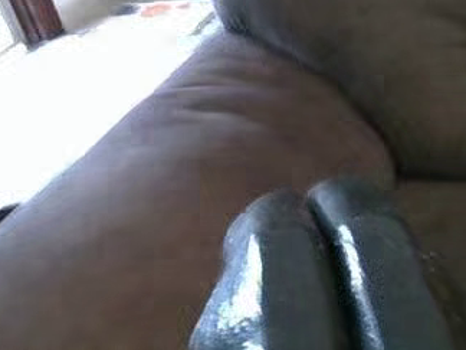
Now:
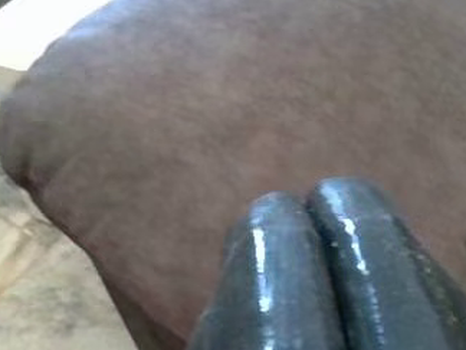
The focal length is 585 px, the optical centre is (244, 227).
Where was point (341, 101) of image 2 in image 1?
out of view
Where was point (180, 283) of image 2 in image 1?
out of view
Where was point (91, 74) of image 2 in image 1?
out of view
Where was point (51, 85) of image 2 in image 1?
out of view
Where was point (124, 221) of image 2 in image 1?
out of view
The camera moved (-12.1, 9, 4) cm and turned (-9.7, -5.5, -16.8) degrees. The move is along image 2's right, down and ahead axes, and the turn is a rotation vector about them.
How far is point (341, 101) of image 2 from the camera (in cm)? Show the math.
Match in image 1: out of view, so can't triangulate
Depth ≈ 29.9 cm
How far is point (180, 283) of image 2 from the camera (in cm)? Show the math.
Match in image 1: out of view, so can't triangulate
Depth ≈ 27.8 cm
